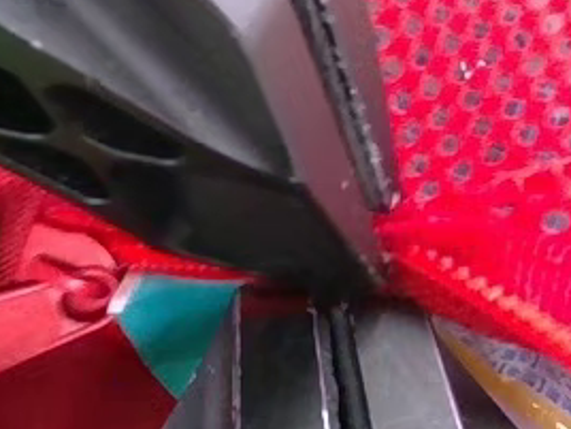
Question: Along the viewing direction, how far away is the spot at (361, 376)? Report lengths in cm. Return JSON.
Answer: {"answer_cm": 6.9}

Question: Distance from the spot at (156, 195) to the spot at (361, 376)? Report lengths in cm. Return JSON.
Answer: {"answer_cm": 2.3}

Question: Has the spot at (156, 195) got more than 20 centimeters of space between it and the camera? Return JSON.
Answer: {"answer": false}

Question: Would you say the spot at (288, 208) or the spot at (233, 278) is farther from the camera? Return JSON.
Answer: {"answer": "spot at (233, 278)"}

Question: From the spot at (205, 129), how far is the spot at (288, 208)? Report lengths in cm. Return JSON.
Answer: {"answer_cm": 1.0}

